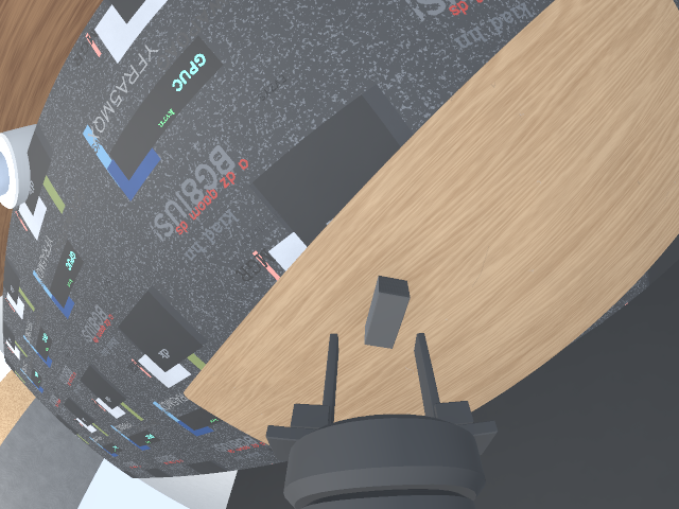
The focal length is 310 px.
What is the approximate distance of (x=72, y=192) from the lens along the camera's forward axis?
0.217 metres

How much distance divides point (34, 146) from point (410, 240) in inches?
15.08

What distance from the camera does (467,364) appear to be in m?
0.254

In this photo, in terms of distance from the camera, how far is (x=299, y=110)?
17.8 cm

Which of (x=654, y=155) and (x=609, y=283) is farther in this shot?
(x=609, y=283)

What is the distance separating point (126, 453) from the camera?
0.495 metres

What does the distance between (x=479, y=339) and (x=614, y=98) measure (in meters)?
0.227

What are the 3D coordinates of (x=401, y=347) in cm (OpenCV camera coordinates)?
(5.2, 7.8, 25.0)

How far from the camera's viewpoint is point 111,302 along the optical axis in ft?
0.886

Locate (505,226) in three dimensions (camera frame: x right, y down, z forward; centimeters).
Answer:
(11.6, -2.0, 19.5)

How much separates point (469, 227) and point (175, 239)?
22.3 centimetres

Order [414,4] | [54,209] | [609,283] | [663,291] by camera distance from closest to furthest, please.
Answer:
[414,4] < [609,283] < [54,209] < [663,291]

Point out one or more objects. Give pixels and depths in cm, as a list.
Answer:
- block (386, 312): 20.7 cm

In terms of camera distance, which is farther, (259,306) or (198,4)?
(259,306)

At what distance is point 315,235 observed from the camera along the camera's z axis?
0.214 metres

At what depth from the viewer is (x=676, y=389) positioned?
27.4 cm

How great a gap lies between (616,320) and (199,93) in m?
0.812

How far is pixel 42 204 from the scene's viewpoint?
22.7 centimetres
